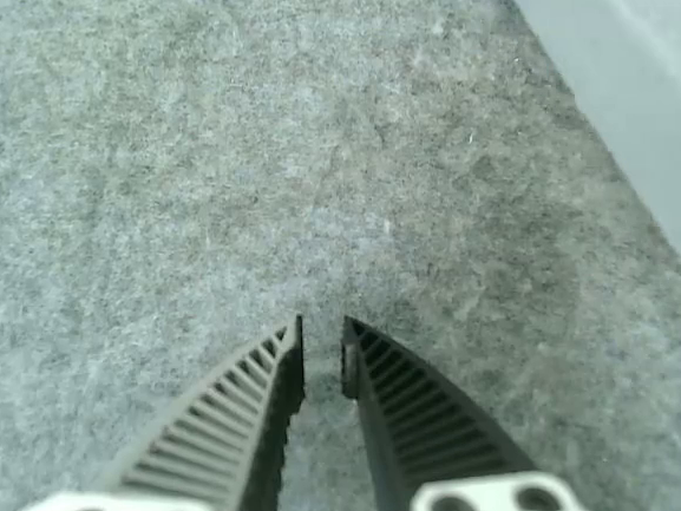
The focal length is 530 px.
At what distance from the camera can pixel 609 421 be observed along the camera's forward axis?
149mm

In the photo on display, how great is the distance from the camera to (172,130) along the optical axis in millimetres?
170

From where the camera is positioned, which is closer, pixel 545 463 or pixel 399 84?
pixel 545 463

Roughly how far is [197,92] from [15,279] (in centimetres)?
7.9

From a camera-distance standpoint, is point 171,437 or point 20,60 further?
point 20,60

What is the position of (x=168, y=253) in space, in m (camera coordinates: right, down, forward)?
(-0.051, -0.001, 0.160)

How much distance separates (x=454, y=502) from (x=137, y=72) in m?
0.160

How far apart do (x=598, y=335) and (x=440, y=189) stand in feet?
0.205

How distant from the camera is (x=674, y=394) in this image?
15.1 cm

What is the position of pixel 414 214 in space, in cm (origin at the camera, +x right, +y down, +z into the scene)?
(2.3, -1.3, 16.3)

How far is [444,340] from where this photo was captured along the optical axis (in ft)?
0.505

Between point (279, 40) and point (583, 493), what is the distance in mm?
164

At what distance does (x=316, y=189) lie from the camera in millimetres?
165

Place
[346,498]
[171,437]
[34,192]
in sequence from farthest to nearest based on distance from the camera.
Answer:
[34,192] → [346,498] → [171,437]

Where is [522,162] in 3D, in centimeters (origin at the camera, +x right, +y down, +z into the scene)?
(5.7, -2.9, 16.8)

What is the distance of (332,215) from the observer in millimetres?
163

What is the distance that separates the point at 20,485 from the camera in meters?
0.144

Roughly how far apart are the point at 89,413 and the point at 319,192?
0.295 ft

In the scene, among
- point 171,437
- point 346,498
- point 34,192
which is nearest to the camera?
point 171,437

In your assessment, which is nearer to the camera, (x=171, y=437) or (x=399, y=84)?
(x=171, y=437)

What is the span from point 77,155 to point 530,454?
0.527ft

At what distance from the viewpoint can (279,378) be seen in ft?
0.359

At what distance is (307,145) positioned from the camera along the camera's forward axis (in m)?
0.169
